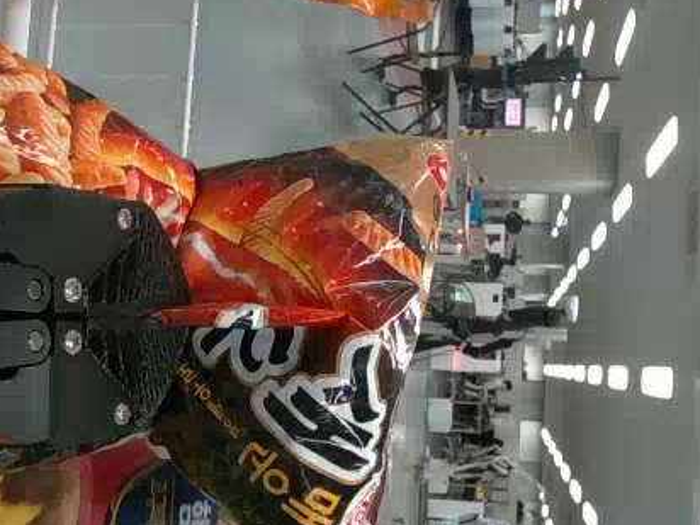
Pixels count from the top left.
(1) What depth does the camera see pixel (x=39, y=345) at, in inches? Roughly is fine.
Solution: 5 inches
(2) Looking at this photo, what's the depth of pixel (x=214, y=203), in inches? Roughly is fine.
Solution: 9 inches
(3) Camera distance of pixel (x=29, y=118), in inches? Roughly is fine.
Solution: 8 inches
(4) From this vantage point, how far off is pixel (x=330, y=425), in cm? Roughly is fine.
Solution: 17 centimetres
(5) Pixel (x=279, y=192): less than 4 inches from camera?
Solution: no
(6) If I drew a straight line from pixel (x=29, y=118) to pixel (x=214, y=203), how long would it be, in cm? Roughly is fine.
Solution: 6 centimetres
